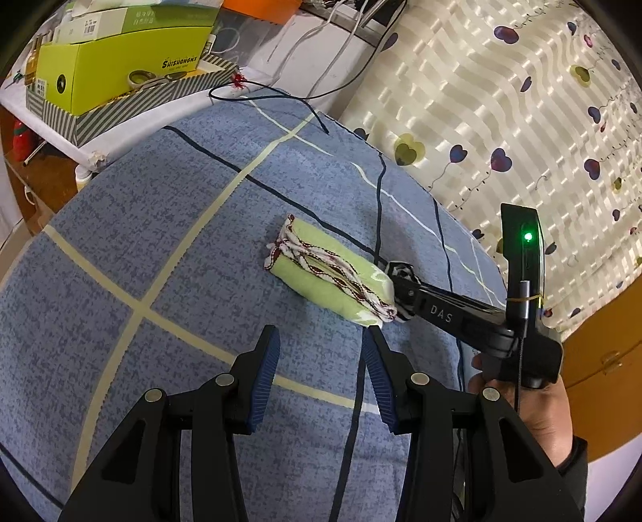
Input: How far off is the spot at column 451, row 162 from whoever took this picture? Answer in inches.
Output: Approx. 18.1in.
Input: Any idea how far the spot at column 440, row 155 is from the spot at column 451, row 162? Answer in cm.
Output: Approx. 3.2cm.
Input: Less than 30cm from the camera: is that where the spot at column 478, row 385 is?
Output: Yep.
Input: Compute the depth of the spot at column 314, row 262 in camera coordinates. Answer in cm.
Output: Approx. 17.2cm.
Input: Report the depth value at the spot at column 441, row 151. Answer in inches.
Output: Approx. 17.7in.
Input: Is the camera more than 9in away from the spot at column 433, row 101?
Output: Yep.
